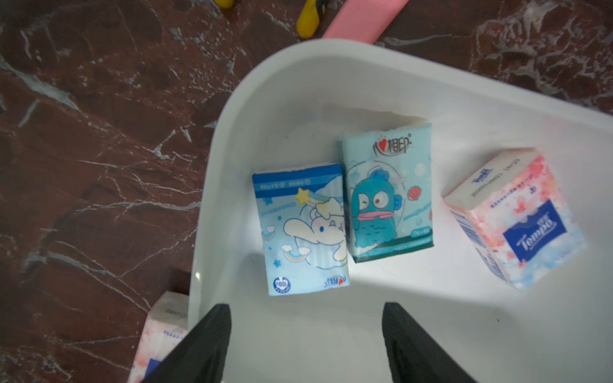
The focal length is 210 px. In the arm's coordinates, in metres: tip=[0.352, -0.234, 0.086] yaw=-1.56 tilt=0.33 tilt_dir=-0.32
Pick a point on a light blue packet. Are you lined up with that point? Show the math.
Light blue packet: pixel (302, 231)
Going straight down, the gripper lands at: (300, 270)
Gap right in the image ≈ 0.001 m
Gap up in the image ≈ 0.023 m
Image right, in the arm's axes = (cos(yaw), sin(yaw)) = (cos(-1.56), sin(-1.56)) = (0.011, -1.000)
Image up, in the arm's axes = (-sin(yaw), cos(yaw)) = (1.000, 0.011)
Move = gap right * image right + gap up * image up = 0.001 * (0.011, -1.000) + 0.023 * (1.000, 0.011) = (0.023, -0.001) m
New position = tip + move = (0.352, -0.234) + (0.023, -0.001) = (0.375, -0.235) m
Distance to move = sqrt(0.023^2 + (-0.001)^2) = 0.023 m
Lined up (within 0.02 m)? 0.023 >= 0.02, so no
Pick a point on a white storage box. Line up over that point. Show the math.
White storage box: pixel (298, 56)
Going straight down, the gripper lands at: (300, 270)
Gap right in the image ≈ -0.002 m
Gap up in the image ≈ 0.099 m
Image right, in the arm's axes = (cos(yaw), sin(yaw)) = (cos(-1.56), sin(-1.56)) = (0.011, -1.000)
Image up, in the arm's axes = (-sin(yaw), cos(yaw)) = (1.000, 0.011)
Move = gap right * image right + gap up * image up = -0.002 * (0.011, -1.000) + 0.099 * (1.000, 0.011) = (0.099, 0.003) m
New position = tip + move = (0.352, -0.234) + (0.099, 0.003) = (0.451, -0.231) m
Distance to move = sqrt(0.099^2 + 0.003^2) = 0.099 m
Lined up already (within 0.02 m)? 0.099 >= 0.02, so no
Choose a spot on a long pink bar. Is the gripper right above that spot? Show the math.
Long pink bar: pixel (360, 17)
Going straight down, the gripper lands at: (300, 270)
Gap right in the image ≈ 0.040 m
Gap up in the image ≈ 0.140 m
Image right, in the arm's axes = (cos(yaw), sin(yaw)) = (cos(-1.56), sin(-1.56)) = (0.011, -1.000)
Image up, in the arm's axes = (-sin(yaw), cos(yaw)) = (1.000, 0.011)
Move = gap right * image right + gap up * image up = 0.040 * (0.011, -1.000) + 0.140 * (1.000, 0.011) = (0.140, -0.038) m
New position = tip + move = (0.352, -0.234) + (0.140, -0.038) = (0.492, -0.272) m
Distance to move = sqrt(0.140^2 + (-0.038)^2) = 0.145 m
Lined up (within 0.02 m)? 0.145 >= 0.02, so no
